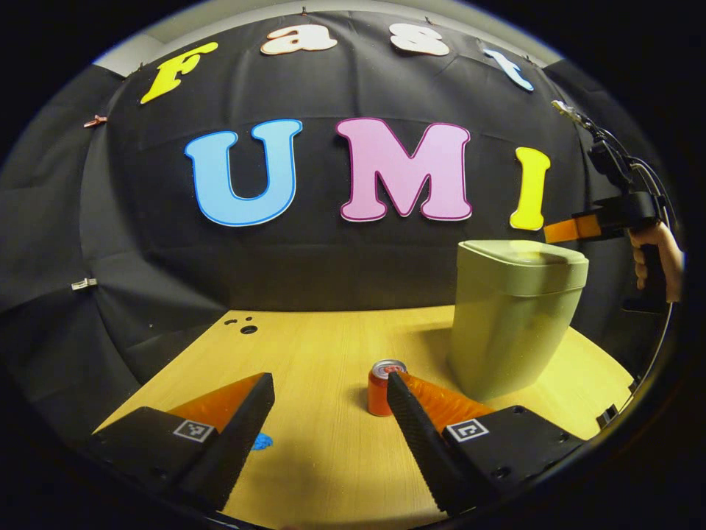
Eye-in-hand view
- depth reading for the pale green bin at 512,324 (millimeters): 260
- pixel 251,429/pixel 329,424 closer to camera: pixel 251,429
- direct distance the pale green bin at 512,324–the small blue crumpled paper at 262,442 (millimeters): 418
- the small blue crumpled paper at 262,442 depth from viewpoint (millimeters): 245
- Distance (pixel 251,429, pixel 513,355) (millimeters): 355
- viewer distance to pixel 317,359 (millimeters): 494
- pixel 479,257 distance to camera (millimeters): 323
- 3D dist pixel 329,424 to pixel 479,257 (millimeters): 386
